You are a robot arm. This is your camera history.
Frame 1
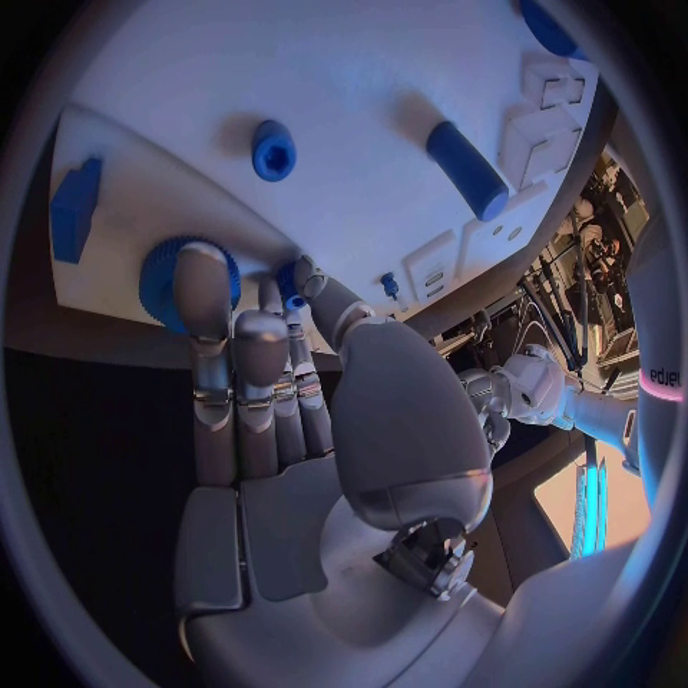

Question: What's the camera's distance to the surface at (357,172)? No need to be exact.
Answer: 7 centimeters.

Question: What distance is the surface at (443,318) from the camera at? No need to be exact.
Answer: 44 centimeters.

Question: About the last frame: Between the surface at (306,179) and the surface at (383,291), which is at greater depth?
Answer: The surface at (383,291).

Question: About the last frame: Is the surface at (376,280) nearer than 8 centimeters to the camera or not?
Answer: No.

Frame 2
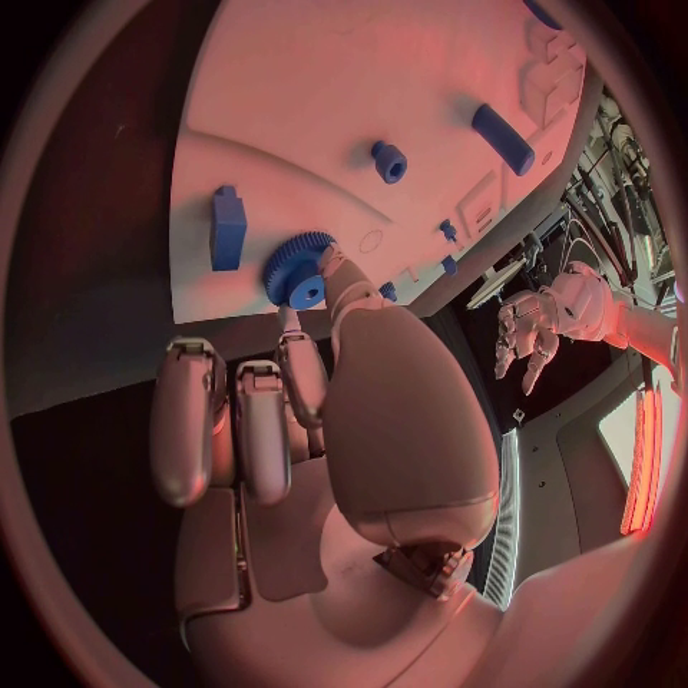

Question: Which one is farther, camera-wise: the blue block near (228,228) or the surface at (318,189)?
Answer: The surface at (318,189).

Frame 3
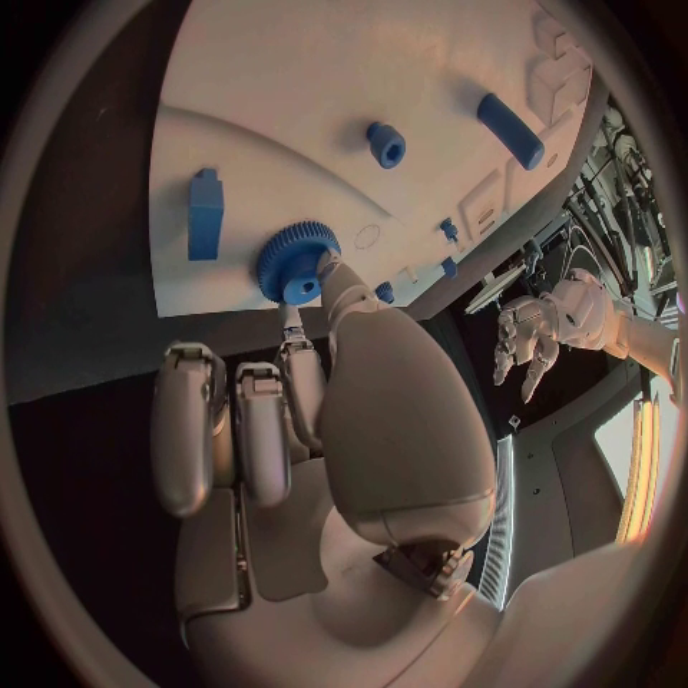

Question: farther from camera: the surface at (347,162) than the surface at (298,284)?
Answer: No.

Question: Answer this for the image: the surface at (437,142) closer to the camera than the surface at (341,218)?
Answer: Yes.

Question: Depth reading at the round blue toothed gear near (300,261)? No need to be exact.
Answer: 11 centimeters.

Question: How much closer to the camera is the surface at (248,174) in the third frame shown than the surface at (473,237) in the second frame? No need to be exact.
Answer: 16 centimeters.

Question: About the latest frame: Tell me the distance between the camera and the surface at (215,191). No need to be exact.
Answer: 5 centimeters.

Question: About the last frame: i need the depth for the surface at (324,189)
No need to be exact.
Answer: 9 centimeters.

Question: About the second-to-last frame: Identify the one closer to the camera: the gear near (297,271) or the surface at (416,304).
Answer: The gear near (297,271).

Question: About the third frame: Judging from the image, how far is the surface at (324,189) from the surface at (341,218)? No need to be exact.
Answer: 3 centimeters.

